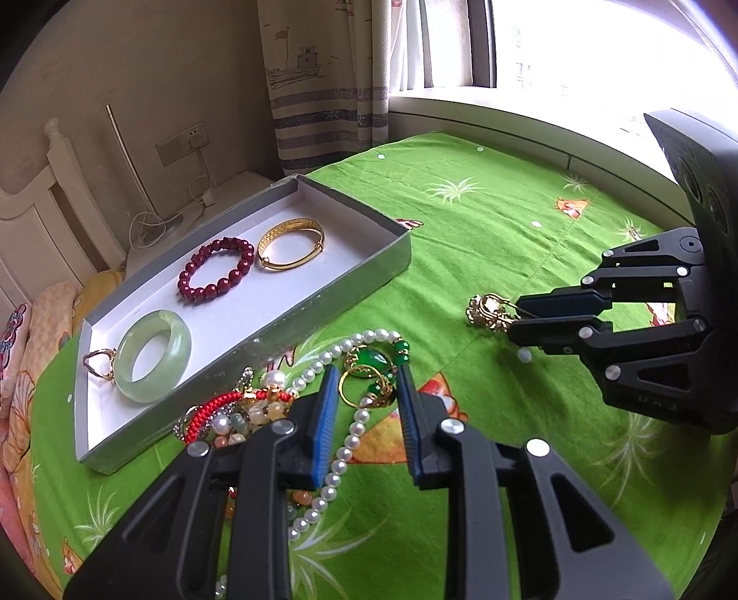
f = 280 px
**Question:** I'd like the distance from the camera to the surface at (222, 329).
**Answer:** 18.8 cm

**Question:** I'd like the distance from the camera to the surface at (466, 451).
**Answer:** 6.6 cm

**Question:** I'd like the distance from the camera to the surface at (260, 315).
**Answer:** 19.2 cm

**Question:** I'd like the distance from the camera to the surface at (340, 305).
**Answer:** 17.8 cm

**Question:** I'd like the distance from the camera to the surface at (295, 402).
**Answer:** 9.6 cm

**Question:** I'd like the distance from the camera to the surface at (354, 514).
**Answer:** 10.5 cm

